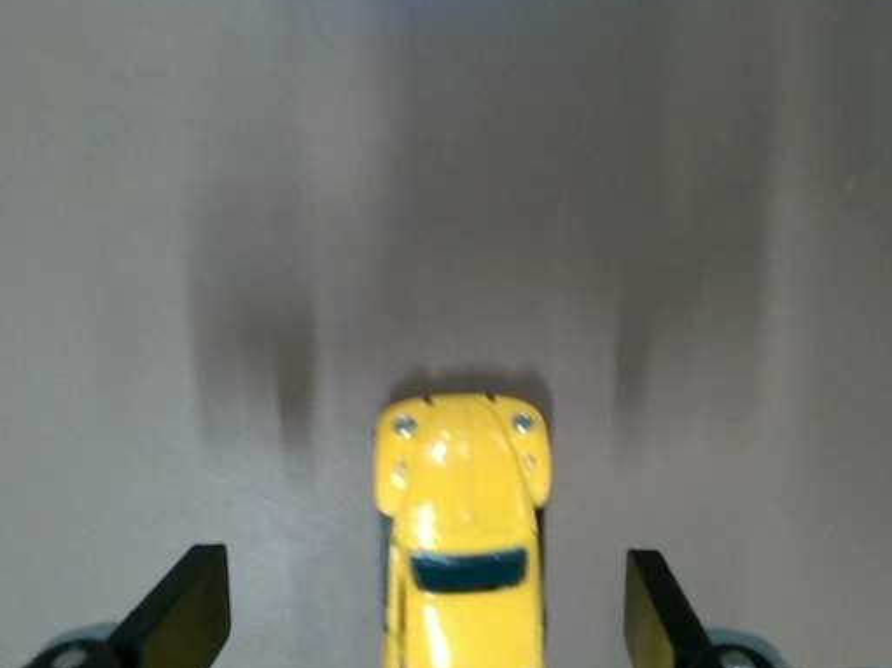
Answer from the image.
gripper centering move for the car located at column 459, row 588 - 1 cm to the right, then 1 cm down
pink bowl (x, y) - Not found
